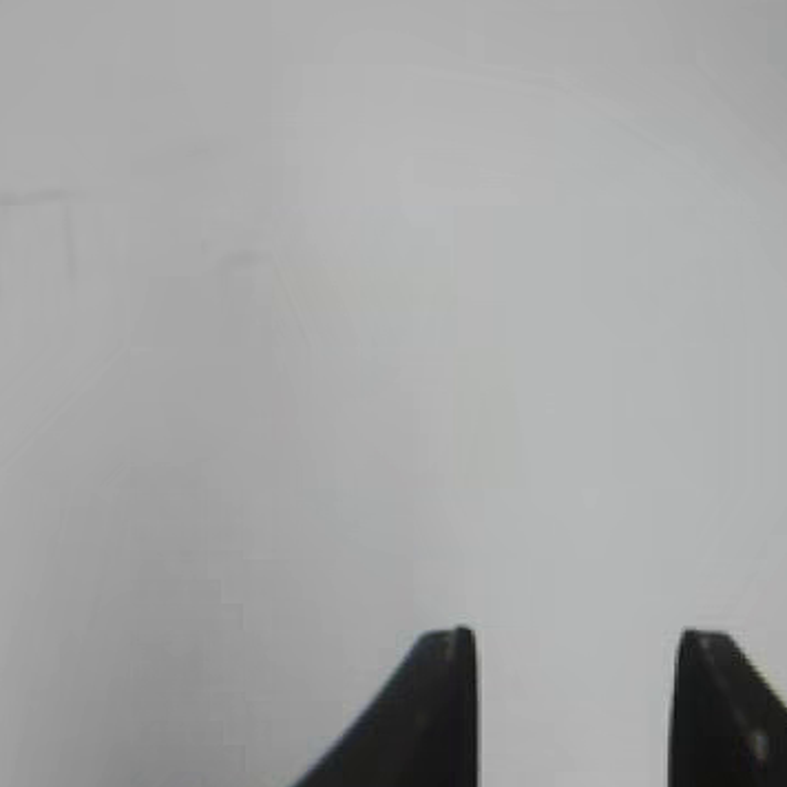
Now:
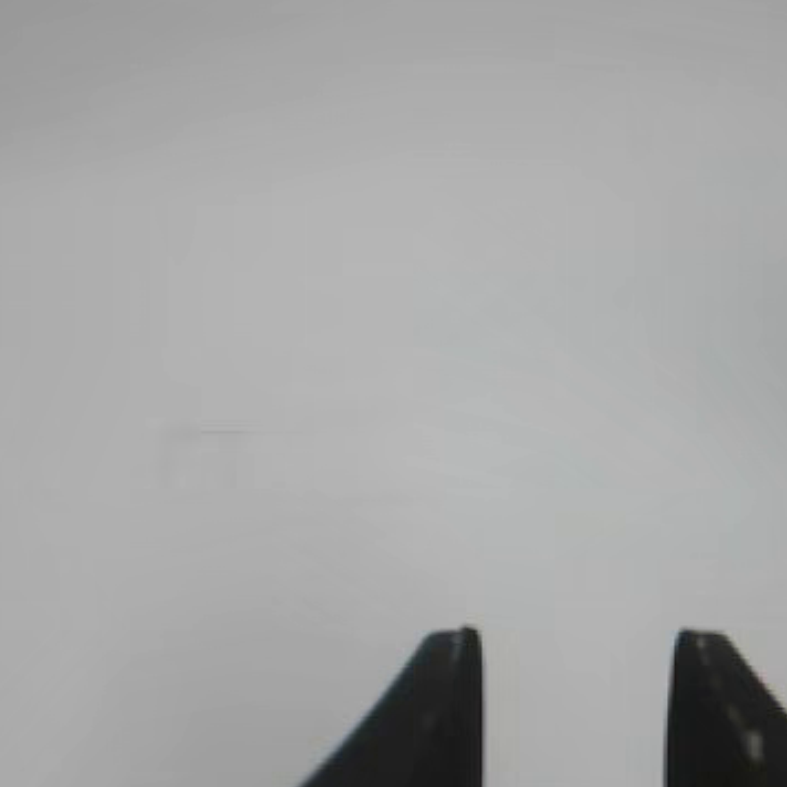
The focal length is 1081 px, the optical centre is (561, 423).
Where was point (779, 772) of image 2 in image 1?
on the gripper
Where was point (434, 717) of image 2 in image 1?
on the gripper
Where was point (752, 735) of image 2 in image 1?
on the gripper
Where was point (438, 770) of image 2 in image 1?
on the gripper
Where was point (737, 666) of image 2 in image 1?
on the gripper
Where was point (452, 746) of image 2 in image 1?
on the gripper
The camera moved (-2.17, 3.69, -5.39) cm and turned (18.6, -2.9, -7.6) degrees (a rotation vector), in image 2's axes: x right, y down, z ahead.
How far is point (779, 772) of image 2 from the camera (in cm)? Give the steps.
Match in image 1: it moves with the camera, so can't triangulate
Estimated depth ~ 8.8 cm
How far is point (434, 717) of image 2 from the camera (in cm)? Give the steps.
Match in image 1: it moves with the camera, so can't triangulate
Estimated depth ~ 9.4 cm
